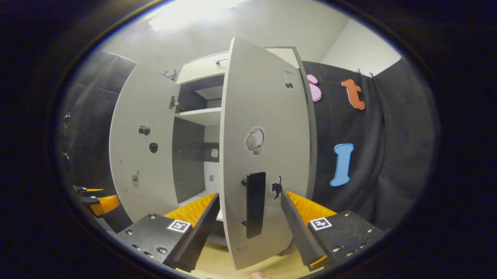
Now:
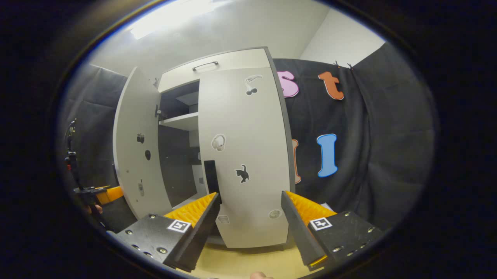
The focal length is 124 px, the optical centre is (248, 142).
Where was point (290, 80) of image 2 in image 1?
[313, 84]
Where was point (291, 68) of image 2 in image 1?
[315, 72]
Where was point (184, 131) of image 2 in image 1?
[200, 126]
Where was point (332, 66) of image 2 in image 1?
[355, 74]
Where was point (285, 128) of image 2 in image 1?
[311, 134]
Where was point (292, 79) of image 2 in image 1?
[315, 83]
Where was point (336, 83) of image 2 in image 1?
[358, 92]
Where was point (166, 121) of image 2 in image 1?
[183, 114]
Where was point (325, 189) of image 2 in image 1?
[335, 199]
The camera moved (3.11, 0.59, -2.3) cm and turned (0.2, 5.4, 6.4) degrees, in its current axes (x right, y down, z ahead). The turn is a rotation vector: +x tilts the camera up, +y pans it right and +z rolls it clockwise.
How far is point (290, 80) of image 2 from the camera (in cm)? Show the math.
In image 1: (313, 84)
Lens distortion: too large to triangulate
Depth by eye: about 70.2 cm
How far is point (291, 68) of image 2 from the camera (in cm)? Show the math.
In image 1: (315, 72)
Lens distortion: too large to triangulate
Depth by eye: about 71.1 cm
